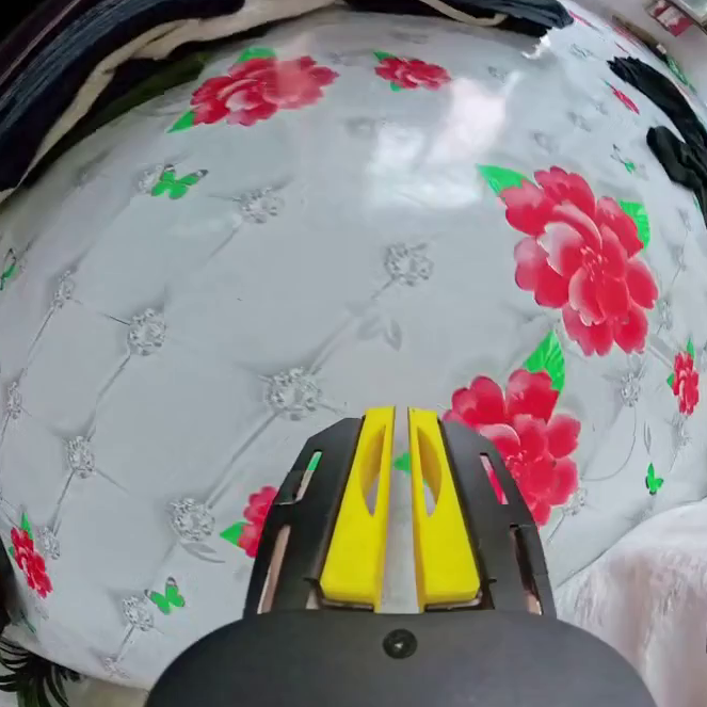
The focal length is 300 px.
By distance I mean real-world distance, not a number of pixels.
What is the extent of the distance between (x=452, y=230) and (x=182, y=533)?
1.029ft

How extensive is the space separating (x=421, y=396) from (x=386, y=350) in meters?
0.040

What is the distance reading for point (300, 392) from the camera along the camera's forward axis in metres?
0.202

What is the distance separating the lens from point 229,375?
203mm

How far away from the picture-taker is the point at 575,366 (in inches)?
8.33

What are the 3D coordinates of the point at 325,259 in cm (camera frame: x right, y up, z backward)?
(-2.1, 6.8, -21.8)

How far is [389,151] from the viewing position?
0.238 meters

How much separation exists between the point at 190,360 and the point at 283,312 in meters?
0.076

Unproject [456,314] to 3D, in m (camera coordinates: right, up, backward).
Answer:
(0.075, 0.031, -0.214)

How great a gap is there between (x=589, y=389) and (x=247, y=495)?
0.293m

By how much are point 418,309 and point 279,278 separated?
0.102 metres

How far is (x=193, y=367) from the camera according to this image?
20.3 cm

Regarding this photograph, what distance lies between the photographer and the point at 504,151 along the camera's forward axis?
246 mm

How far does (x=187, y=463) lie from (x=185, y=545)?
0.215ft

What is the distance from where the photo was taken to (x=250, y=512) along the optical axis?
0.615 ft

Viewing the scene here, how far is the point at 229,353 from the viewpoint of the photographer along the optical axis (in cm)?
20.5

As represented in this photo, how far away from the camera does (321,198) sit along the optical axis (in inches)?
8.91

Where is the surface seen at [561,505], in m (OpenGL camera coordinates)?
(0.177, -0.126, -0.191)
